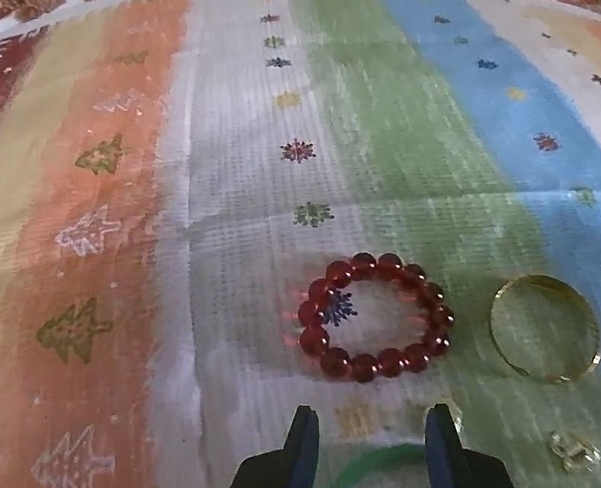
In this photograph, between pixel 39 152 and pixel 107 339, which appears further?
pixel 39 152

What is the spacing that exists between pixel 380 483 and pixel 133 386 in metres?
0.117

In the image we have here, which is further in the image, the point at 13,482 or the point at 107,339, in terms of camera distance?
the point at 107,339

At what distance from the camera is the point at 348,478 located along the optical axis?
0.166 metres

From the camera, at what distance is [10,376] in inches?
7.53

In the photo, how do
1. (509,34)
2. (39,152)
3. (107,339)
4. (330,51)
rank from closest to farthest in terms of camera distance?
(107,339) → (39,152) → (330,51) → (509,34)

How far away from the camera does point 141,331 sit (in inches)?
8.23

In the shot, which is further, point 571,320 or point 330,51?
point 330,51

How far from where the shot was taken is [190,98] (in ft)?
1.103

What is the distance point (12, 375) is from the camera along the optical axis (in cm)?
19.1

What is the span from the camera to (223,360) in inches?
7.87

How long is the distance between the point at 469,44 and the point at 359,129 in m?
0.211

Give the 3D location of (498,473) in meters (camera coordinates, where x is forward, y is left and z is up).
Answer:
(0.079, -0.040, -0.047)

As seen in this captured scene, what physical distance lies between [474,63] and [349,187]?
0.224 metres

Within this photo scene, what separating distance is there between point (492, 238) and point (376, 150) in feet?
0.316

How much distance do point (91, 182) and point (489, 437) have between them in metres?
0.277

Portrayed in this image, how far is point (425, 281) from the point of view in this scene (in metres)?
0.224

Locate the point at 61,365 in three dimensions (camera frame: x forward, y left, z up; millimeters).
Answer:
(196, 119, -54)

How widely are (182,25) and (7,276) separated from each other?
0.316m

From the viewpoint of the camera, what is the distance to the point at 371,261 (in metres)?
0.229

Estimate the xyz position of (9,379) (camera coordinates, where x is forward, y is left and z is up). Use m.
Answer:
(0.190, 0.151, -0.060)

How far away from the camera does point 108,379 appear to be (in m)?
0.192

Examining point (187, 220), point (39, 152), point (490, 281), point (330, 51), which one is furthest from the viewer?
point (330, 51)
